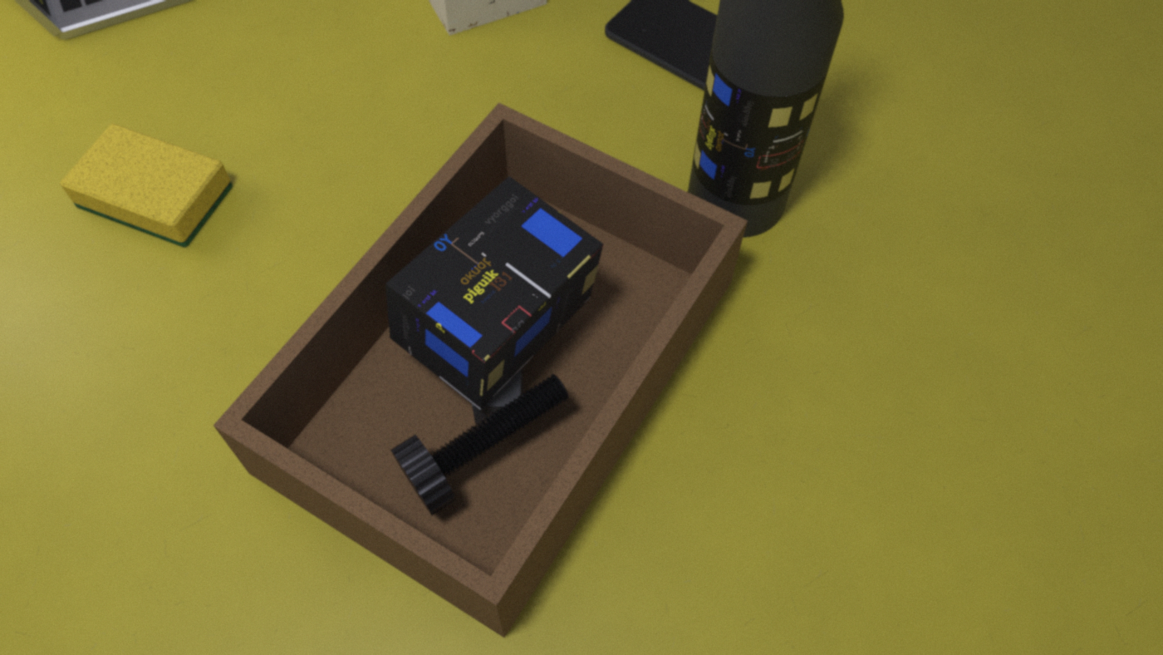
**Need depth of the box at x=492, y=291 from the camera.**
approx. 58.8cm

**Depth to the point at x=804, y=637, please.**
approx. 58.8cm

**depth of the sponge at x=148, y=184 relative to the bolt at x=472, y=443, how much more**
approx. 11.6cm

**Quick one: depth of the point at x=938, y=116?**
approx. 80.2cm

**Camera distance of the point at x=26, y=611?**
approx. 59.0cm

